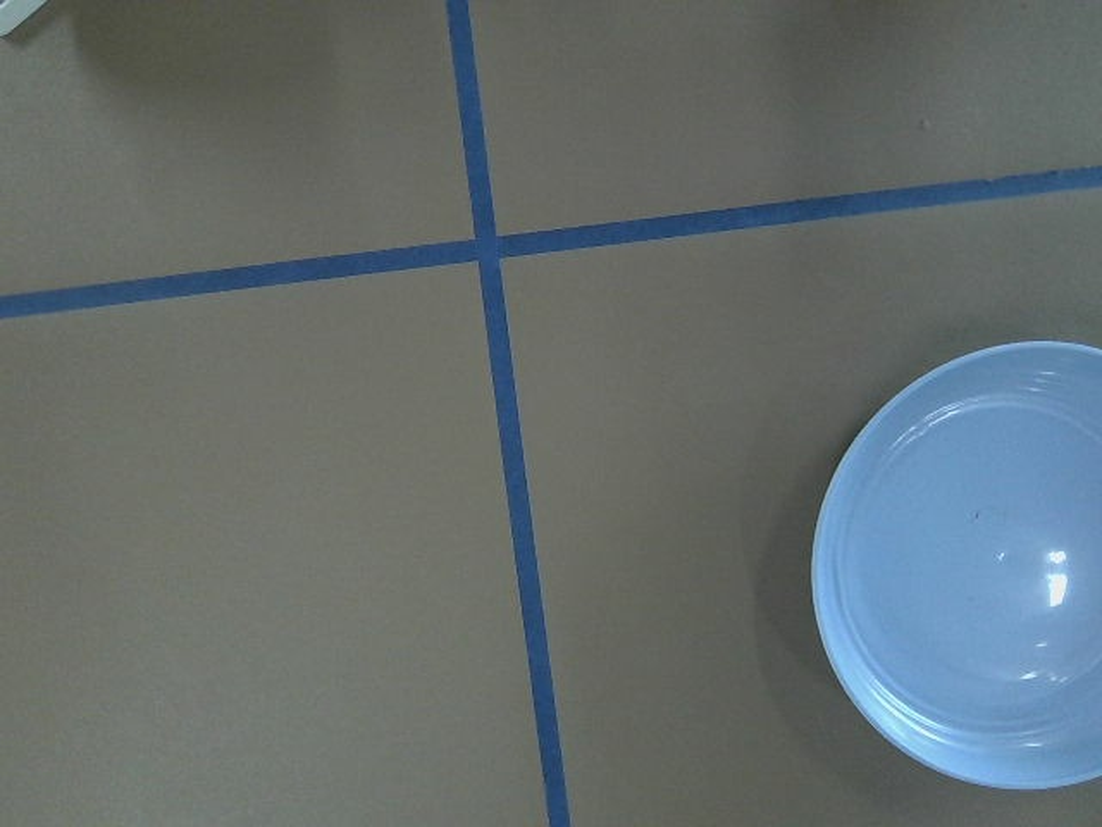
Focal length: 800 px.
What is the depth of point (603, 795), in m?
0.379
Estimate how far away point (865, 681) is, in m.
0.361
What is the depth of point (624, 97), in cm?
36.1
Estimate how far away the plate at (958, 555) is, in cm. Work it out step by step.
Real size ≈ 18.4 cm
Opposite edges: (957, 360), (957, 776)
Apparent size = 776 - 360 = 416 px
Distance from the camera = focal length * real size / apparent size = 800 * 18.4 / 416 = 35.4 cm
